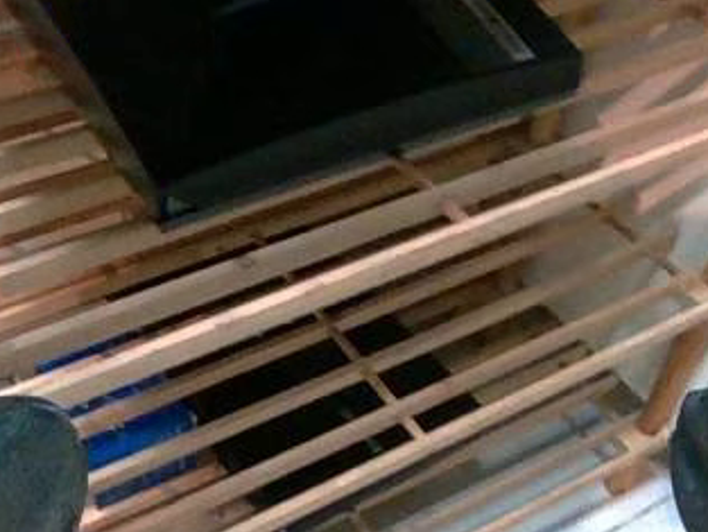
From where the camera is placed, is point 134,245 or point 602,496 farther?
point 602,496

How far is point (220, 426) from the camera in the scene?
0.61m

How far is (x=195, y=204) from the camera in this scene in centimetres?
43.6

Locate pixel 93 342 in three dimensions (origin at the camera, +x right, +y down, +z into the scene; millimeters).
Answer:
(-122, 36, 412)

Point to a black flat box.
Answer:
(286, 35)

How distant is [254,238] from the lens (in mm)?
470

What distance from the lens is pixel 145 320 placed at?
41.5cm

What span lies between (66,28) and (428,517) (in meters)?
0.53

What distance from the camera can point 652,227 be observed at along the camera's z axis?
764 mm

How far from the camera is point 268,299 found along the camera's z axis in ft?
1.36

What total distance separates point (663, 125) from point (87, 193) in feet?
1.10

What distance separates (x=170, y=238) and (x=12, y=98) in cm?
15.2

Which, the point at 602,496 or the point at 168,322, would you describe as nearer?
the point at 168,322

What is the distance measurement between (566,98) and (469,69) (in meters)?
0.07

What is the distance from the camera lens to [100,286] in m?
0.47

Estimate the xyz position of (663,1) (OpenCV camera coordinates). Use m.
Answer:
(0.215, -0.183, 0.659)

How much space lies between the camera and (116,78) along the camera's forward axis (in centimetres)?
46.6

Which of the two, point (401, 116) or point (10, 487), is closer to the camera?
point (10, 487)
